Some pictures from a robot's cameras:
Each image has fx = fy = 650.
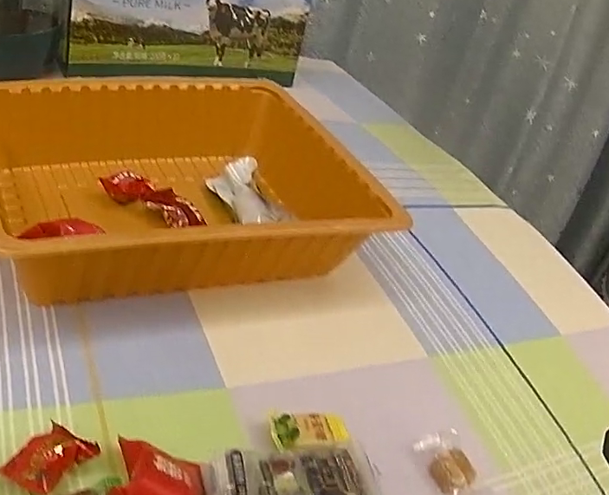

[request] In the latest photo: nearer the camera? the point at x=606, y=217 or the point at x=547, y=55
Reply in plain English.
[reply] That would be the point at x=547, y=55.
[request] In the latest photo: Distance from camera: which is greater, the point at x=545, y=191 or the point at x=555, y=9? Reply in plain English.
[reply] The point at x=545, y=191 is more distant.
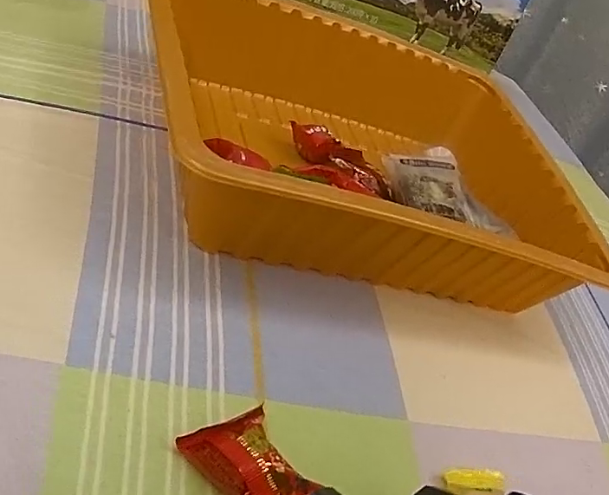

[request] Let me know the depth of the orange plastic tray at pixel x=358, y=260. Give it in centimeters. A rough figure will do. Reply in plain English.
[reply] Its depth is about 31 cm.
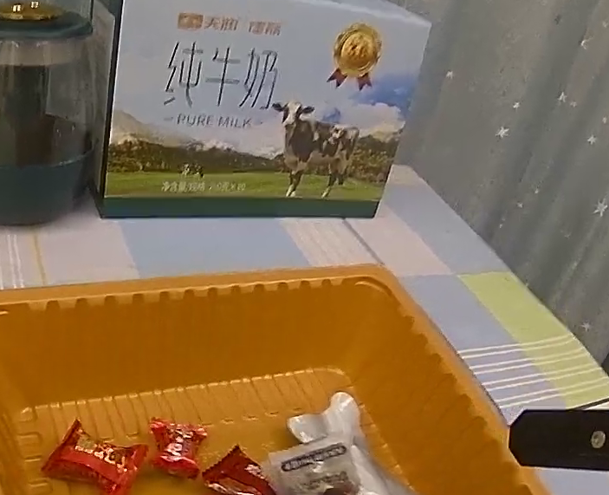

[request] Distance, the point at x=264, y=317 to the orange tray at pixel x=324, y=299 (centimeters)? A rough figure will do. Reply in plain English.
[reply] Approximately 4 cm.
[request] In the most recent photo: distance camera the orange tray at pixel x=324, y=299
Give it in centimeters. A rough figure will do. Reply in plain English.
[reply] The depth is 40 cm.
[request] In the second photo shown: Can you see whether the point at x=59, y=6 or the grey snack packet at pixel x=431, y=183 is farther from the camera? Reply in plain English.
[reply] The point at x=59, y=6, by depth.
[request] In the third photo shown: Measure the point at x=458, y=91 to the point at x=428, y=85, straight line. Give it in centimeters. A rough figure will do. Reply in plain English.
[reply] That's roughly 6 cm.
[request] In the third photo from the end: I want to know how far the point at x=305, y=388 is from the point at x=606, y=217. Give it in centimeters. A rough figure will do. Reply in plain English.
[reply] It's about 136 cm.
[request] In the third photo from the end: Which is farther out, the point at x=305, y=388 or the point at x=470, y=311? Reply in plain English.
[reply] The point at x=470, y=311 sits farther back.
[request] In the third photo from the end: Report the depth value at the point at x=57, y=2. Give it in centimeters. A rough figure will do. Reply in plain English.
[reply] The depth is 61 cm.
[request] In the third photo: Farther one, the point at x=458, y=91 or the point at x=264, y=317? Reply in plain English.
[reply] The point at x=458, y=91, it's more distant.
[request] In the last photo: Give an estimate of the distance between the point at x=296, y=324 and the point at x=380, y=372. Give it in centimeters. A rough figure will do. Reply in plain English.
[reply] I get 6 cm.
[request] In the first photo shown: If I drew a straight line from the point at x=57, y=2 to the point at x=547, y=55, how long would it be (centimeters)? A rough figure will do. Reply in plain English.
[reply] I'd say 98 cm.
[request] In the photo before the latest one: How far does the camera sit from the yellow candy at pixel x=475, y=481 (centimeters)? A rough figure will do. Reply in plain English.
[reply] Estimated at 25 cm.
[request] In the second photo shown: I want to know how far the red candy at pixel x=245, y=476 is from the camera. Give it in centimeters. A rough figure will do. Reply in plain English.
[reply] About 20 cm from the camera.
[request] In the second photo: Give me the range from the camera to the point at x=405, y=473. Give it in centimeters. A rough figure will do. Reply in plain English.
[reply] It's roughly 25 cm from the lens.
